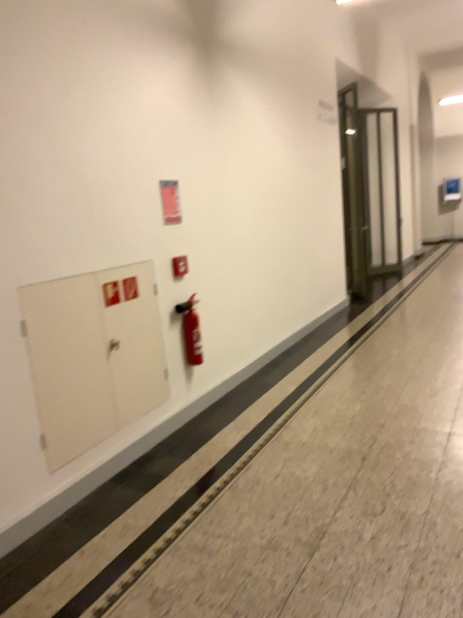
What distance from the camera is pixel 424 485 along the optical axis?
2.63m

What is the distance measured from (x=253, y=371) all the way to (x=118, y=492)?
2.04 m

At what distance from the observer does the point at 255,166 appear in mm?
4805

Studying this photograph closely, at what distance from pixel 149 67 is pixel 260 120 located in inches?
65.3

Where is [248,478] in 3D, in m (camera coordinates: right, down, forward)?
(0.10, 0.97, 2.86)

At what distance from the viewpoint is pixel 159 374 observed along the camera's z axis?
3.58 meters

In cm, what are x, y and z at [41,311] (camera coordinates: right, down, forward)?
(-97, 5, 267)

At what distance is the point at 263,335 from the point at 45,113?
288 cm

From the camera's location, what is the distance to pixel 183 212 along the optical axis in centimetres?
382

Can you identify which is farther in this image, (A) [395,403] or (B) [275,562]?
(A) [395,403]

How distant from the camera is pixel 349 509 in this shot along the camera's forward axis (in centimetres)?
248

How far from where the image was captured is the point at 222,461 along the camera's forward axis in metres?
3.07

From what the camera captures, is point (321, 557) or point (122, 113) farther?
point (122, 113)

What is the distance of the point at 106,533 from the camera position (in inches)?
97.2

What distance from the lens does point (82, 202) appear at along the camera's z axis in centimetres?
293

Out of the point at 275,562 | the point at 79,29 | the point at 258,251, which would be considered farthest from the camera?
the point at 258,251

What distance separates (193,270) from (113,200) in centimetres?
98

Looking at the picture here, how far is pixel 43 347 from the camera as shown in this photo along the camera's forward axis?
8.79 feet

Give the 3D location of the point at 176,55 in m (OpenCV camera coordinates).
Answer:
(-0.39, -1.76, 3.70)

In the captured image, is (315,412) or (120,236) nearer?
(120,236)

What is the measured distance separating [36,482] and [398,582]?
5.76 feet

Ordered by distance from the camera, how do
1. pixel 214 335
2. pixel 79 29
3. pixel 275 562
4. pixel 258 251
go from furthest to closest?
1. pixel 258 251
2. pixel 214 335
3. pixel 79 29
4. pixel 275 562

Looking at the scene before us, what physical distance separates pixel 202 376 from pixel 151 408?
655mm
